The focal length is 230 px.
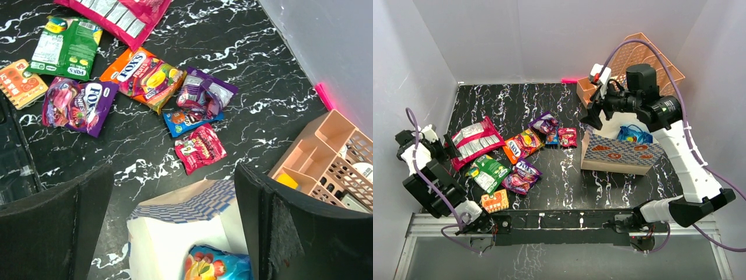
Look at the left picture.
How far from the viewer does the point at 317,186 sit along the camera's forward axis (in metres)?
0.46

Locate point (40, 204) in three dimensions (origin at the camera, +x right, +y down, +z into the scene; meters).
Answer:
(-0.050, 0.021, 0.077)

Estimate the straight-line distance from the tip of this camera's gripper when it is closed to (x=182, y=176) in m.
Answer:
0.37

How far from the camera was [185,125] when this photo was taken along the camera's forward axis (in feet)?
1.70

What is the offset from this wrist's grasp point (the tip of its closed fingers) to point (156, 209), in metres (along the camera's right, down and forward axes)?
(-0.033, 0.075, 0.161)

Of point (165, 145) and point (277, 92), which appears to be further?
point (277, 92)

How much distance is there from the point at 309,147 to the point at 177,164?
29.7cm

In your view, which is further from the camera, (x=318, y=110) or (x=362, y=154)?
(x=318, y=110)

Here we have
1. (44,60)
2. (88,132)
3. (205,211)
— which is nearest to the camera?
(205,211)

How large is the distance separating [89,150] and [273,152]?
426mm

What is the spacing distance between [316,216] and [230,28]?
665 mm

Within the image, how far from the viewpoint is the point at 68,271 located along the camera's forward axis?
90 mm

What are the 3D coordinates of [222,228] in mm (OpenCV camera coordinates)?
(75, 182, 484)

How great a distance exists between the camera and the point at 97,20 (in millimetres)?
550

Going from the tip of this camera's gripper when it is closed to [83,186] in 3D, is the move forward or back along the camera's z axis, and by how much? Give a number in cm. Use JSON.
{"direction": "back", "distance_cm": 4.7}

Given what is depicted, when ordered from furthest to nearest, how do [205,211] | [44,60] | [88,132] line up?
[44,60] → [88,132] → [205,211]

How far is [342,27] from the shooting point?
51.1 centimetres

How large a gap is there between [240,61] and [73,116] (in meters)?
0.43

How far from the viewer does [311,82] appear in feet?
2.02

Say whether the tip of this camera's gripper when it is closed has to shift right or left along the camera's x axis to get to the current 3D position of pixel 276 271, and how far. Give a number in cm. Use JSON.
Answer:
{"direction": "right", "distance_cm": 4.3}

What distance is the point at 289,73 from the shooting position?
2.016 ft

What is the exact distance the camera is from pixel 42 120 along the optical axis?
0.51m

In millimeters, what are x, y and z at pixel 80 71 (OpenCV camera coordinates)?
(-249, -166, 534)

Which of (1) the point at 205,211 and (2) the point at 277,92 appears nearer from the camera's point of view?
(1) the point at 205,211

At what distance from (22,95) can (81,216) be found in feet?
1.75

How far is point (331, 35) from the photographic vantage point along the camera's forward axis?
54.0 centimetres

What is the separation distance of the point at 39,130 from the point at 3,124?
0.08m
